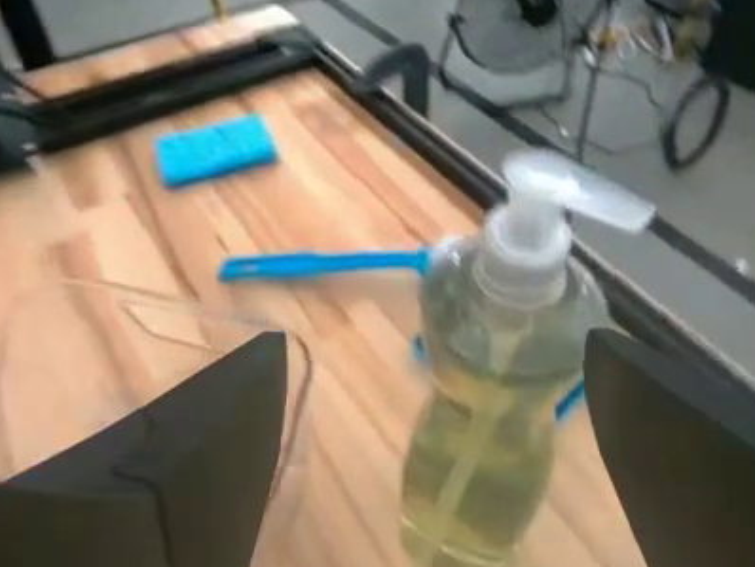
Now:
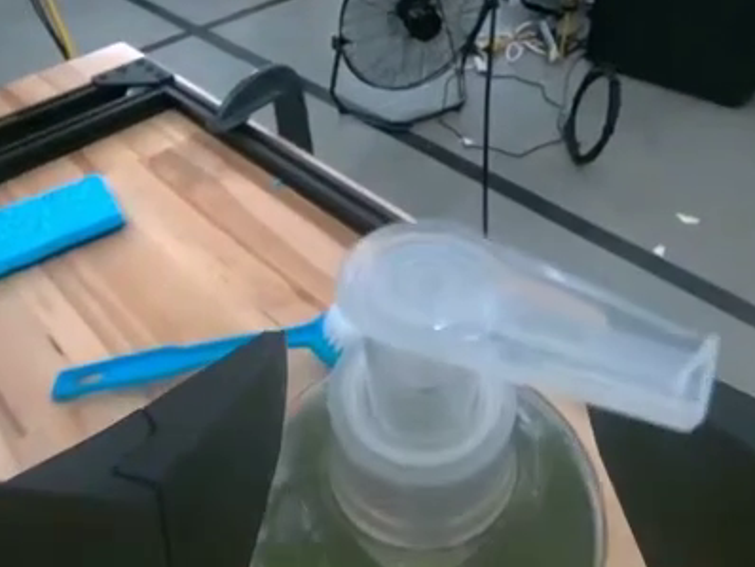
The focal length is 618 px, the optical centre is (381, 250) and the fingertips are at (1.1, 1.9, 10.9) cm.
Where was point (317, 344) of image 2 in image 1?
[421, 266]
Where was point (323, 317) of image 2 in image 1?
[427, 250]
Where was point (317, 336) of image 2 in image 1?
[421, 261]
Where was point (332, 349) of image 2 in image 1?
[433, 270]
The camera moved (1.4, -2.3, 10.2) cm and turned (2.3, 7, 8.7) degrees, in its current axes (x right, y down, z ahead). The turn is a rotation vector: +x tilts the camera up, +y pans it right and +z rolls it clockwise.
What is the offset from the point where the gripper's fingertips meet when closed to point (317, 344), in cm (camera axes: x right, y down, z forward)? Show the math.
In image 1: (421, 266)
Lens distortion: small
Without the rotation = (421, 266) rotated by (-2.3, -7, -8.7) degrees = (350, 290)
Parallax in y = 290 - 344 = -54 px
Pixels from centre = 290 - 250 = 40 px
Depth = (focal length * move down - pixels from centre * move ahead) / parallax = (618 * (-2.3) - 40 * 10.2) / (-54) = (-1421.4 - 408) / (-54) = -1829.4 / (-54) = 33.9 cm
Right of the camera = (x - centre x) * depth / focal length = (317 - 381) * 33.9 / 618 = -3.5 cm
Down from the camera = (y - centre y) * depth / focal length = (344 - 250) * 33.9 / 618 = 5.2 cm
Offset = (right, down, depth) - fingertips = (-3.5, 5.2, 33.9) - (1.1, 1.9, 10.9) = (-4.6, 3.3, 23.0) cm
If I closed now, would that point be between the fingertips? no
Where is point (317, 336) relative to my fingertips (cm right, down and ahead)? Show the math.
In image 1: (421, 261)
Lens distortion: small
Without the rotation = (421, 261) rotated by (-2.3, -7, -8.7) degrees = (349, 285)
Parallax in y = 285 - 336 = -51 px
Pixels from centre = 285 - 250 = 35 px
Depth = (focal length * move down - pixels from centre * move ahead) / parallax = (618 * (-2.3) - 35 * 10.2) / (-51) = (-1421.4 - 357) / (-51) = -1778.4 / (-51) = 34.9 cm
Right of the camera = (x - centre x) * depth / focal length = (317 - 381) * 34.9 / 618 = -3.6 cm
Down from the camera = (y - centre y) * depth / focal length = (336 - 250) * 34.9 / 618 = 4.9 cm
Offset = (right, down, depth) - fingertips = (-3.6, 4.9, 34.9) - (1.1, 1.9, 10.9) = (-4.7, 3.0, 24.0) cm
If I closed now, would that point be between the fingertips? no
